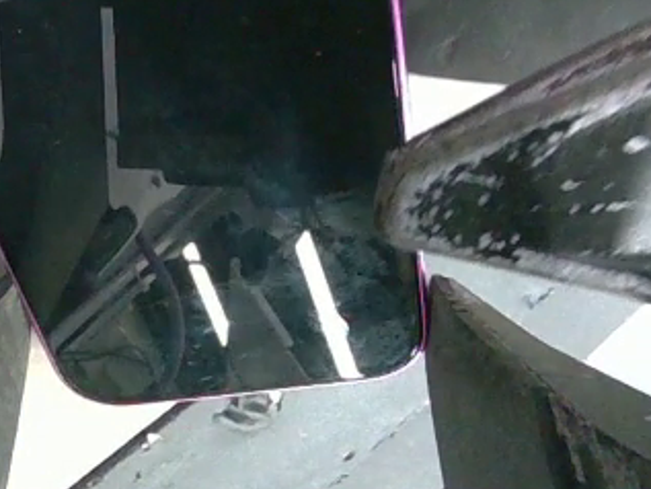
Taking depth into account, the surface at [304, 11] and the surface at [352, 286] are 0.048 meters apart.
The segment joining the surface at [198, 475] and the surface at [569, 245] has a length of 0.139 meters.
From the lens, the surface at [569, 245] is about 0.094 meters away.
The 3D distance between the surface at [504, 370] and the surface at [639, 11] comes to 0.055 meters.
As far as I can tell, the surface at [465, 329] is 0.125 meters from the camera.
